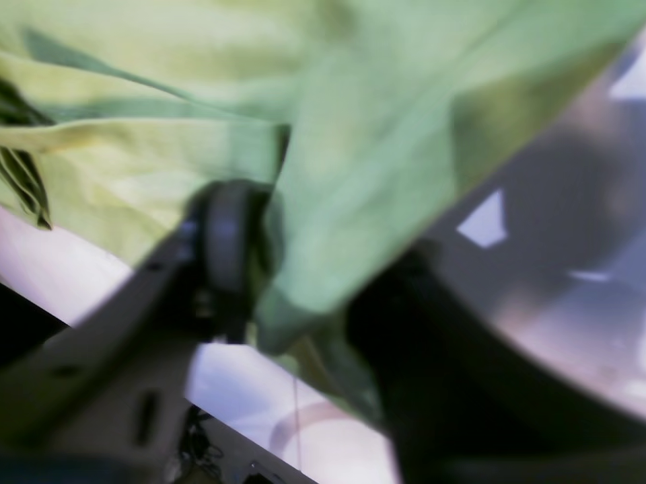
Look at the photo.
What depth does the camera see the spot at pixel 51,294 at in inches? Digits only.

11.4

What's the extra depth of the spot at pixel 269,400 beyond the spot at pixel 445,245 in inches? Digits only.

3.2

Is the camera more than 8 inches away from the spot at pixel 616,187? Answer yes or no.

No

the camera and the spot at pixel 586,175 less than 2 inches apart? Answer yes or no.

No

